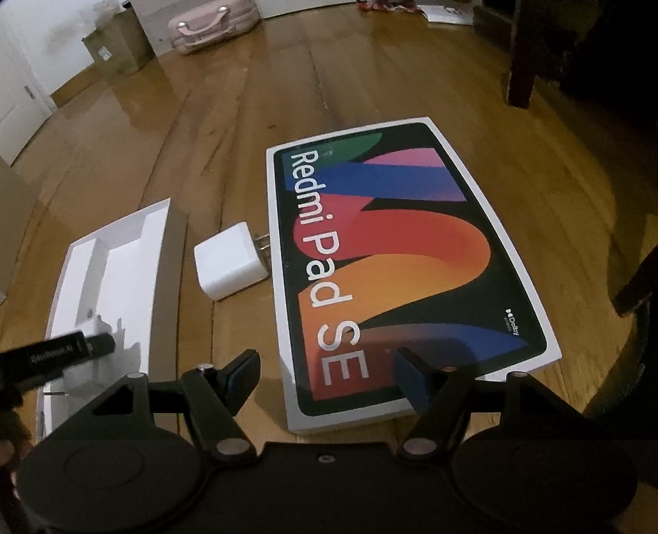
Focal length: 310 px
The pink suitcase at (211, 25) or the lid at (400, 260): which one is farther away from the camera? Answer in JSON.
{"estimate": "pink suitcase"}
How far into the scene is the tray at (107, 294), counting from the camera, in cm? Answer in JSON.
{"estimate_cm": 29.1}
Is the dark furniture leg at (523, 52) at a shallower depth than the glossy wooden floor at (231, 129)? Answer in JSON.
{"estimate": true}
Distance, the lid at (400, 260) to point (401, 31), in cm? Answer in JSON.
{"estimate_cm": 70.9}
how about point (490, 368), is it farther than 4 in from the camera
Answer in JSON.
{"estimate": true}
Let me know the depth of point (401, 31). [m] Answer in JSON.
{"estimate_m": 0.602}
